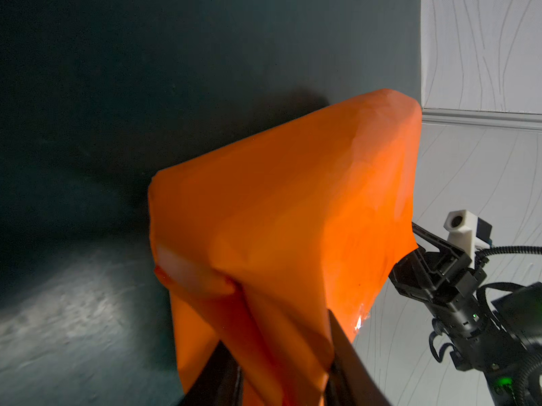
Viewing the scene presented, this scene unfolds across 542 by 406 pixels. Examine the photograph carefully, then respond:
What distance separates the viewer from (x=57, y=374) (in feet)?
0.311

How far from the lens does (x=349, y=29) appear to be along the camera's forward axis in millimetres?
193

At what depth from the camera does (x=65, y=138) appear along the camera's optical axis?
0.255 ft

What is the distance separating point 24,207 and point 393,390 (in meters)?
0.800

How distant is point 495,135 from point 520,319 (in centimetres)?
53.6

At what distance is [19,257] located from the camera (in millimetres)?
77

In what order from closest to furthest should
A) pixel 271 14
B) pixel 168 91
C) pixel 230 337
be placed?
1. pixel 230 337
2. pixel 168 91
3. pixel 271 14

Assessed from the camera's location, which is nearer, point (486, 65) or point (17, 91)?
point (17, 91)

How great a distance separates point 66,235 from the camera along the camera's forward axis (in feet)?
0.279

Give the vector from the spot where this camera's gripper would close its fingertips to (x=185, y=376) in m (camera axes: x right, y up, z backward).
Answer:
(-0.050, -0.037, -0.027)

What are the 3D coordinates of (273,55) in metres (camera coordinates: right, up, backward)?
(0.002, 0.083, -0.135)

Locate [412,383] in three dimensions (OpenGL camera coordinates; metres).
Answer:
(0.364, -0.436, -0.574)

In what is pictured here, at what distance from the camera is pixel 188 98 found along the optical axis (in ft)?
0.341

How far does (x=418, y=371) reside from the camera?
1.875 feet

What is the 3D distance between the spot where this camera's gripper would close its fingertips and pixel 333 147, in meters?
0.075

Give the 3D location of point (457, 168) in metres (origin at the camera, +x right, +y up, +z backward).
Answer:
(0.518, 0.088, -0.599)

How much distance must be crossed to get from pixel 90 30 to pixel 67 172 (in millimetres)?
44

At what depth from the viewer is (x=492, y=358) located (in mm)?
253

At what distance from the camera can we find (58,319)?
3.55 inches

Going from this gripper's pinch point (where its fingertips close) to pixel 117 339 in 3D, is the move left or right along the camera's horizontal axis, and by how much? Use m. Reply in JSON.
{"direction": "left", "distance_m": 0.076}

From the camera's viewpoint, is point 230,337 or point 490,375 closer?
point 230,337

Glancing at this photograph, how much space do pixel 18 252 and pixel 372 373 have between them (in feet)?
2.553

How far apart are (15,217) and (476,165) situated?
0.816m

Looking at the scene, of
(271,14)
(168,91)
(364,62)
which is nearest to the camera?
(168,91)

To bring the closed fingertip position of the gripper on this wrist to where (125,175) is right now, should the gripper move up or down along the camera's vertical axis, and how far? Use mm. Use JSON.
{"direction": "up", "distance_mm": 59}

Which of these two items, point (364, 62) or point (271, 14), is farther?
point (364, 62)

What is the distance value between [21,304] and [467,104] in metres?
0.830
